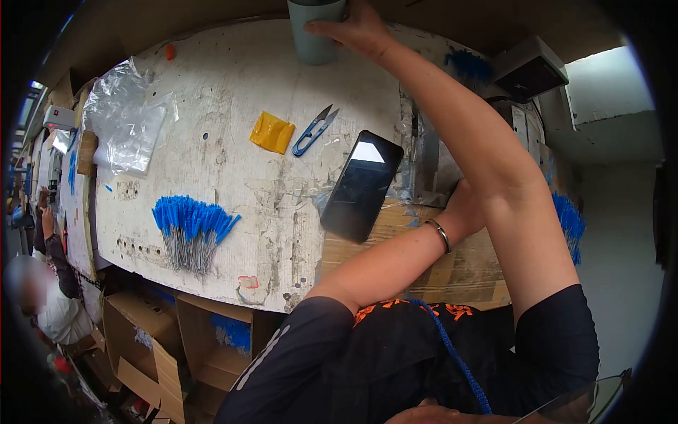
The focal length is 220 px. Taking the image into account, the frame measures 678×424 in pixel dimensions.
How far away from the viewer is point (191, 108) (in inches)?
11.95

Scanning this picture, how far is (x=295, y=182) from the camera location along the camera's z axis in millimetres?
334

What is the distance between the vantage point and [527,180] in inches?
5.79

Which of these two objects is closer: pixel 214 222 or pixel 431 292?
pixel 214 222

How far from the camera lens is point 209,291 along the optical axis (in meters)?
0.338

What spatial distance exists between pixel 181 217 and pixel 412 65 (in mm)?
388

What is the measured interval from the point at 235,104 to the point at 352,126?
0.209 metres

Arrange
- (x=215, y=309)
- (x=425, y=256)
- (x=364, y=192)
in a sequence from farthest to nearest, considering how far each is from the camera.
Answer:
(x=215, y=309) > (x=364, y=192) > (x=425, y=256)

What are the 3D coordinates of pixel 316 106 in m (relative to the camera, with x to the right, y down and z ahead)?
(-0.040, -0.179, 0.325)

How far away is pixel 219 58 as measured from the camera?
0.975 ft

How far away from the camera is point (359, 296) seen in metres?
0.282

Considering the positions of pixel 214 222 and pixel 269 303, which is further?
pixel 269 303

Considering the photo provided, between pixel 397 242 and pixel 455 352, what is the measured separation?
17.9cm

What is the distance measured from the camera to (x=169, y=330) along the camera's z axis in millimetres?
646

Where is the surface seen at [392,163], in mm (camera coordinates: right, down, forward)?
(82, -83, 338)

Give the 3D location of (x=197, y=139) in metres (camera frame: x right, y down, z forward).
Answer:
(-0.258, -0.138, 0.312)

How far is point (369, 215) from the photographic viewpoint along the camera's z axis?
1.087ft

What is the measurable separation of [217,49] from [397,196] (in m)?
0.465

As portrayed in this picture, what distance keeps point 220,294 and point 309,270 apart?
18.1 centimetres

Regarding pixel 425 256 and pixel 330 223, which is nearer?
pixel 425 256

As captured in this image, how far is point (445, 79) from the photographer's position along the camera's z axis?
0.584ft

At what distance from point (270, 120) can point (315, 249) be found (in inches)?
8.62

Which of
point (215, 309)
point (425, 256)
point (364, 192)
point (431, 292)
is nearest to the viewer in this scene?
point (425, 256)
